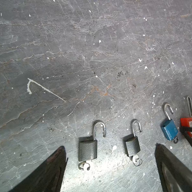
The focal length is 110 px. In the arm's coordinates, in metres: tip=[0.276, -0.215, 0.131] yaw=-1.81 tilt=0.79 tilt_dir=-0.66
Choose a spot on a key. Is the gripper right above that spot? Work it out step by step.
Key: at (84, 166)
Where the gripper would land: (86, 135)
Offset right in the image ≈ -0.002 m
Offset up in the image ≈ -0.047 m
Image right, in the arm's axes = (cos(yaw), sin(yaw)) = (cos(-1.81), sin(-1.81)) = (-0.237, -0.972)
Image up, in the arm's axes = (-sin(yaw), cos(yaw)) = (0.972, -0.237)
Move = offset right × image right + offset up × image up = -0.002 × (-0.237, -0.972) + (-0.047) × (0.972, -0.237) = (-0.045, 0.013) m
Target = tip + move = (0.276, -0.215) + (-0.045, 0.013) = (0.231, -0.202) m
Distance to move = √((-0.045)² + 0.013²) = 0.047 m
Lined up (within 0.02 m)? 0.047 ≥ 0.02, so no
